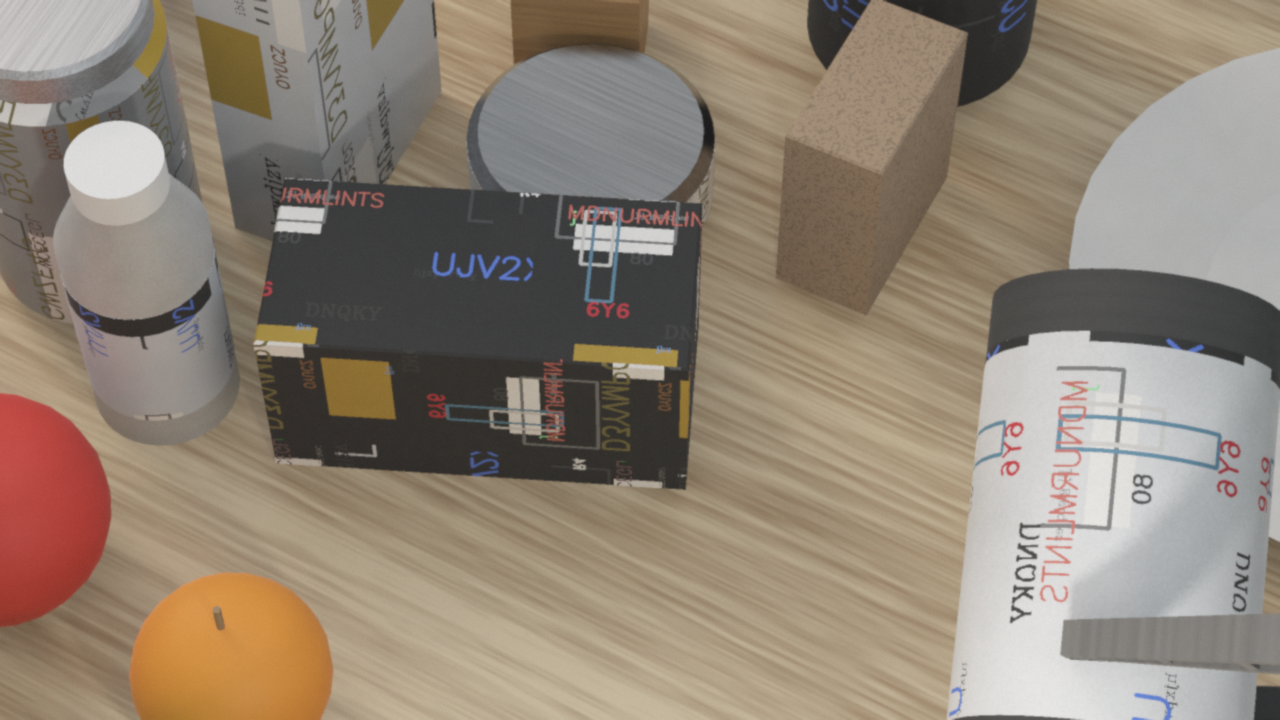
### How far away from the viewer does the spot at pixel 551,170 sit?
The range from the camera to the spot at pixel 551,170 is 967 mm.

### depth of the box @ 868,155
The camera sees the box @ 868,155 at a depth of 916 mm.

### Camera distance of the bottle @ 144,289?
Seen from the camera, the bottle @ 144,289 lies at a depth of 877 mm.

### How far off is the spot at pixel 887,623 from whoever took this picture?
The spot at pixel 887,623 is at a depth of 908 mm.

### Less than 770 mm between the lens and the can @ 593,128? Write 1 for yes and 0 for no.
0

